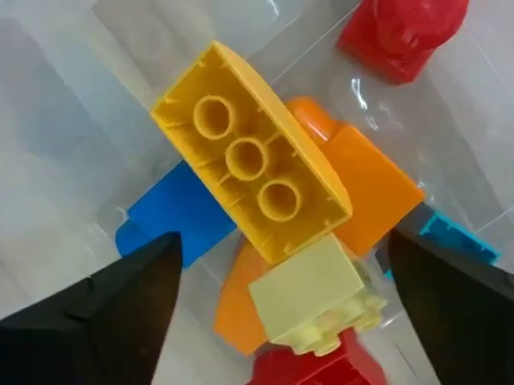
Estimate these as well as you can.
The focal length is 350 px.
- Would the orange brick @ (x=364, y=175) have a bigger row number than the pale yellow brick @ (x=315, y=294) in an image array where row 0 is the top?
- No
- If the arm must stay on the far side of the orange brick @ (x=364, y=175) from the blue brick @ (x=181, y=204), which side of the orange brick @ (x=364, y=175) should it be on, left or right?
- Right
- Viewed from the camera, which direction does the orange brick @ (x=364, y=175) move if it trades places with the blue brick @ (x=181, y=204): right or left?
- Left
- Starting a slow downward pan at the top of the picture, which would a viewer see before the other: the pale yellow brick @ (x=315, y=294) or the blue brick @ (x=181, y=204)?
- The blue brick
